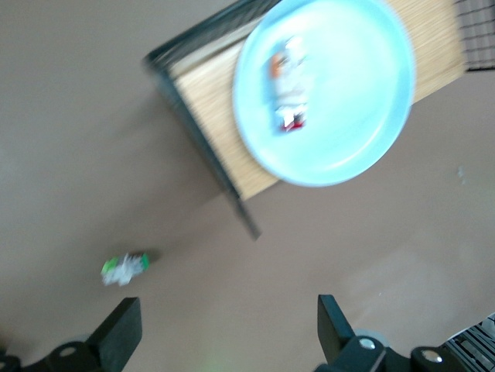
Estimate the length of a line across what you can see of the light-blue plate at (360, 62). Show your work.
Actual span: about 18.4 cm
Opposite edges: (233, 93), (413, 93)
Apparent span = 413 - 233 = 180 px
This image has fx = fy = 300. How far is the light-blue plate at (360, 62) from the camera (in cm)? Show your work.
Depth = focal length * actual span / apparent span = 300 * 18.4 / 180 = 30.7 cm
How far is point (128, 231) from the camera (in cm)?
47.8
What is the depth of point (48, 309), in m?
0.493
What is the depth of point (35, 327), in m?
0.499
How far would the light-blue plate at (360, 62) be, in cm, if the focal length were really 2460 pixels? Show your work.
Depth = focal length * actual span / apparent span = 2460 * 18.4 / 180 = 251.5 cm
